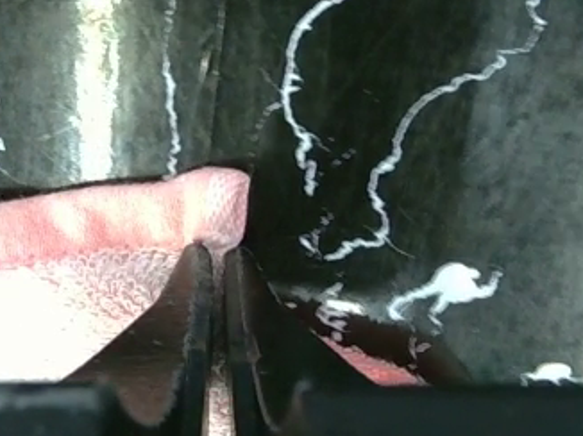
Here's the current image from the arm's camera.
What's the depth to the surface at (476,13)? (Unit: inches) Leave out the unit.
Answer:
5.1
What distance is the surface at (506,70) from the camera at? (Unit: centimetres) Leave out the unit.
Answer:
13.3
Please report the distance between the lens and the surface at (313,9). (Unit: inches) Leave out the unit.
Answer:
5.2
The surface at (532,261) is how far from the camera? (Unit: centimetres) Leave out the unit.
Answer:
14.7
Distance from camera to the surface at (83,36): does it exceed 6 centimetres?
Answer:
Yes
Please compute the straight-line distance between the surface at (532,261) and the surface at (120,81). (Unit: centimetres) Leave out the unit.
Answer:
9.1
